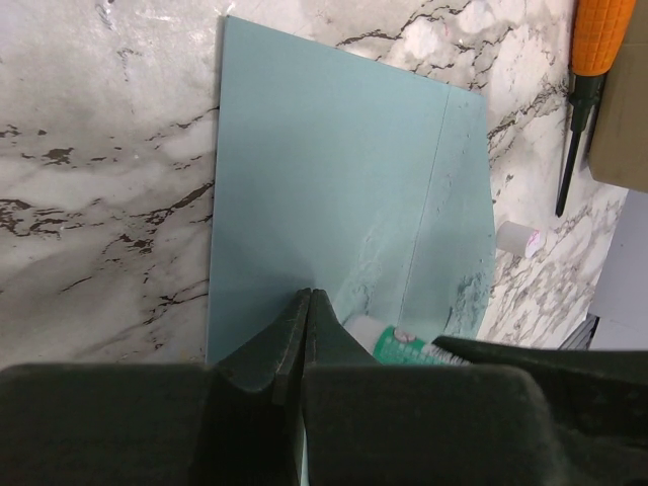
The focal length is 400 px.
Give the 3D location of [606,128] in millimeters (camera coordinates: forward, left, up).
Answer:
(310, -221, 95)

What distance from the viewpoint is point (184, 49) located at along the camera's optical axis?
97mm

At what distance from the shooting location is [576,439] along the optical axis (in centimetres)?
11.3

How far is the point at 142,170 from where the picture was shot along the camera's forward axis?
99 millimetres

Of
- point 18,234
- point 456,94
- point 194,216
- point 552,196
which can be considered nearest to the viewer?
point 18,234

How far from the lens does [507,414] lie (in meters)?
0.031

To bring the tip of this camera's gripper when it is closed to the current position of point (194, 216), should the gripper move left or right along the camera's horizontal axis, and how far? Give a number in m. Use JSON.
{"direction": "left", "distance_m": 0.031}

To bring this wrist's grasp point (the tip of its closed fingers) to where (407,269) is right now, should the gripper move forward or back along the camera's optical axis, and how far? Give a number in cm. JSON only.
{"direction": "forward", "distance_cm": 4.6}

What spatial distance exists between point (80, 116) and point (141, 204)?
0.024 meters

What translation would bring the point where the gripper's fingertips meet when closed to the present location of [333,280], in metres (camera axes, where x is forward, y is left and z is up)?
(0.012, -0.009, 0.005)

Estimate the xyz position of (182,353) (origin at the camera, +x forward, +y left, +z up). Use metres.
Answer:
(0.125, 0.046, -0.033)

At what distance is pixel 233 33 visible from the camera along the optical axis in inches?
4.06

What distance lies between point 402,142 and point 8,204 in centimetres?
13.2

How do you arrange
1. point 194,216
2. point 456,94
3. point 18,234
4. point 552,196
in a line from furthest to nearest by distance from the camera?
point 552,196 → point 456,94 → point 194,216 → point 18,234

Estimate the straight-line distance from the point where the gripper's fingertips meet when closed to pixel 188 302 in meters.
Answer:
0.046

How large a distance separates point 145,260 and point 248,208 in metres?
0.034

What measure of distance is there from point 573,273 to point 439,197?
34.8 centimetres

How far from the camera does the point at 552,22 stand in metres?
0.221

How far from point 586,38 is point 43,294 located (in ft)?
0.972

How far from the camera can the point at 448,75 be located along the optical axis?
6.75 inches

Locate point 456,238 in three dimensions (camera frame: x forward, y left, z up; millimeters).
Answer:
(219, -71, 5)

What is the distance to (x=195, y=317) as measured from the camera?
0.124m

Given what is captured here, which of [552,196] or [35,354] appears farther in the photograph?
[552,196]

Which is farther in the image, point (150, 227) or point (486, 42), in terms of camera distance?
point (486, 42)

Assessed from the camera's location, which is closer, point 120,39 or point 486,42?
point 120,39

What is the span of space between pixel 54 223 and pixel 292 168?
0.223 feet

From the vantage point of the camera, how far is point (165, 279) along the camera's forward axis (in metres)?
0.113
